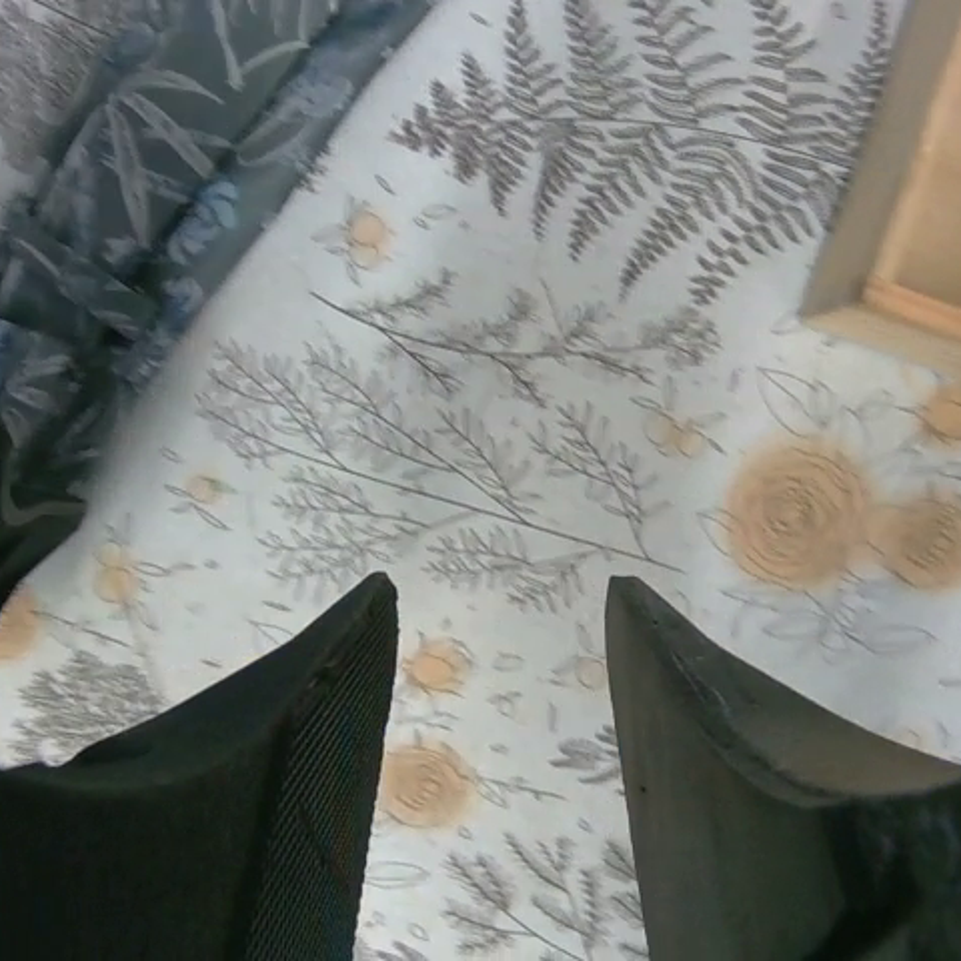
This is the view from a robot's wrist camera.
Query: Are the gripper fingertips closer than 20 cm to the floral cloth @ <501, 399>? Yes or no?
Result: Yes.
